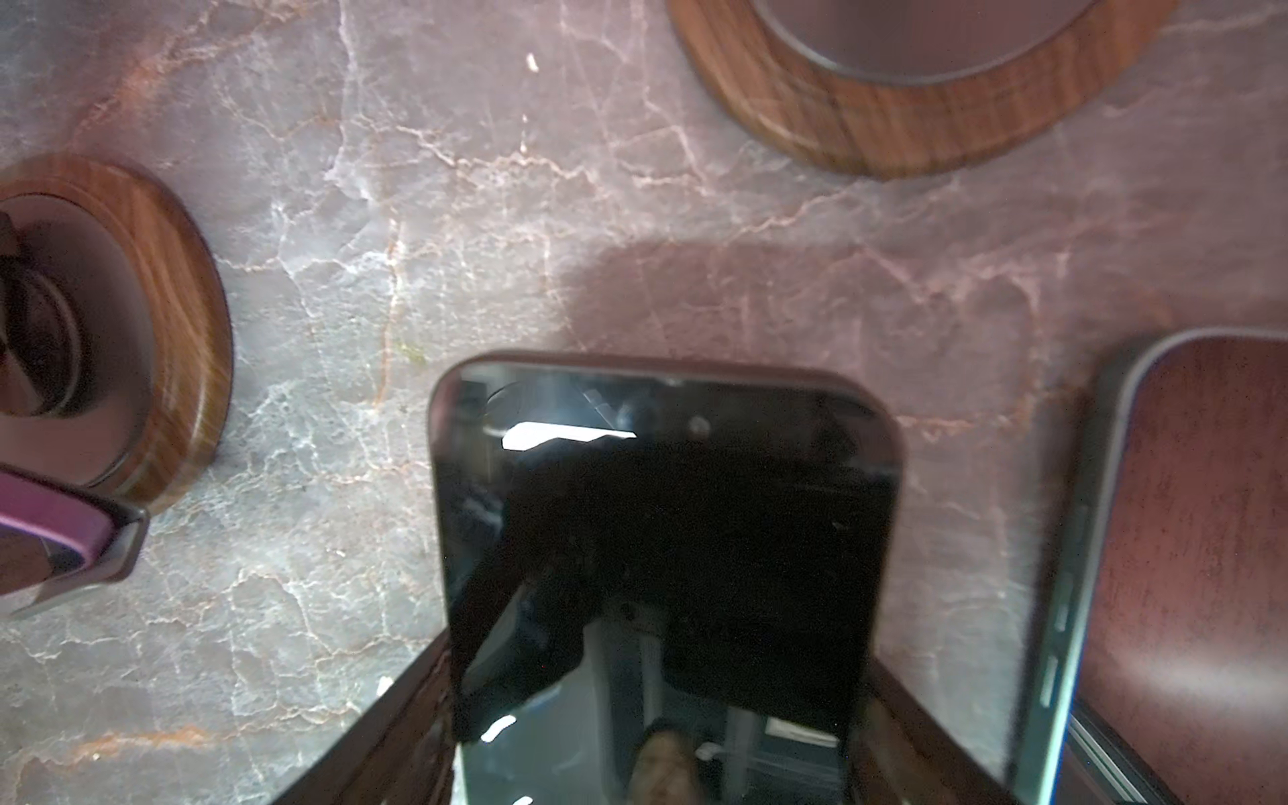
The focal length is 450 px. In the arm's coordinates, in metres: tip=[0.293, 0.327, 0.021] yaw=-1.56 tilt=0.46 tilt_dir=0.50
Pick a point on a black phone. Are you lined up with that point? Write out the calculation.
Black phone: at (614, 658)
Going straight down, the gripper lands at: (631, 649)
Error right in the picture ≈ 0.000 m
Error up in the picture ≈ 0.006 m
Picture right, in the arm's axes = (cos(yaw), sin(yaw)) = (cos(-1.56), sin(-1.56)) = (0.011, -1.000)
Picture up, in the arm's axes = (-sin(yaw), cos(yaw)) = (1.000, 0.011)
Move = error right · picture right + error up · picture up = 0.000 · (0.011, -1.000) + 0.006 · (1.000, 0.011) = (0.006, 0.000) m
Target = tip + move = (0.293, 0.327) + (0.006, 0.000) = (0.299, 0.327) m
Distance to move = √(0.006² + 0.000²) = 0.006 m
Lined up (within 0.02 m)? 0.006 < 0.02, so yes
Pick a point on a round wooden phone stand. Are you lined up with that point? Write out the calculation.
Round wooden phone stand: at (883, 129)
Going straight down, the gripper lands at: (631, 649)
Error right in the picture ≈ 0.046 m
Error up in the picture ≈ 0.096 m
Picture right, in the arm's axes = (cos(yaw), sin(yaw)) = (cos(-1.56), sin(-1.56)) = (0.011, -1.000)
Picture up, in the arm's axes = (-sin(yaw), cos(yaw)) = (1.000, 0.011)
Move = error right · picture right + error up · picture up = 0.046 · (0.011, -1.000) + 0.096 · (1.000, 0.011) = (0.097, -0.045) m
Target = tip + move = (0.293, 0.327) + (0.097, -0.045) = (0.390, 0.282) m
Distance to move = √(0.097² + (-0.045)²) = 0.107 m
Lined up (within 0.02 m)? 0.107 ≥ 0.02, so no
